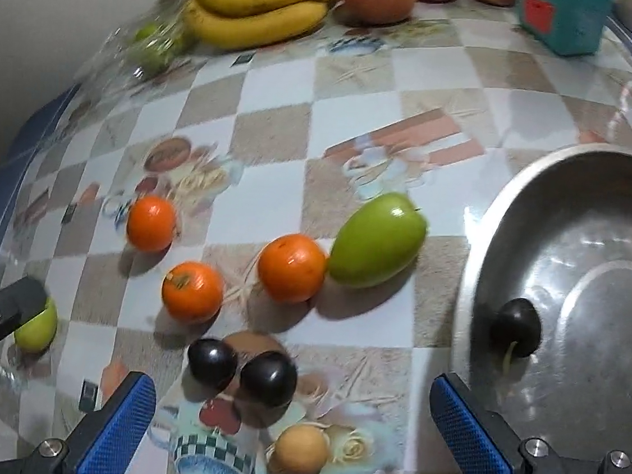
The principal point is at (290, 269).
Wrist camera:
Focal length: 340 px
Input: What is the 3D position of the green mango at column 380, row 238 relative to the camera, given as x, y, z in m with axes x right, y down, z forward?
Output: [0.042, -0.019, 0.155]
